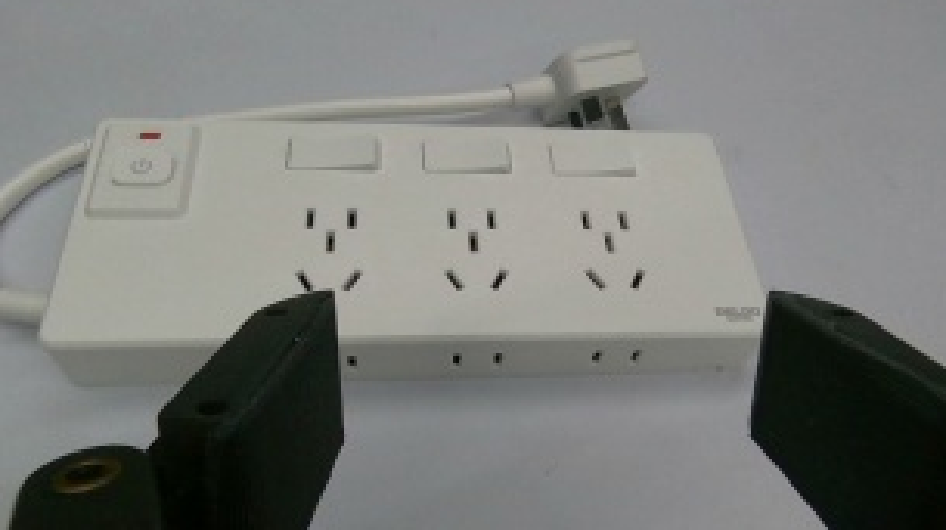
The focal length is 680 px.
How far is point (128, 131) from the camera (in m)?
0.215
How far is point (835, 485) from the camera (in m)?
0.090
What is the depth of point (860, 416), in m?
0.085
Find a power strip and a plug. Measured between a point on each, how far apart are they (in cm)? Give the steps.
Power strip: pixel (522, 249), depth ~ 21.3 cm
Plug: pixel (597, 72), depth ~ 24.5 cm
Gap across the image ~ 7.4 cm
Depth gap = 24.5 - 21.3 = 3.2 cm
Straight-line distance = sqrt(gap across the image**2 + depth gap**2) = sqrt(7.4**2 + 3.2**2) = 8.1 cm
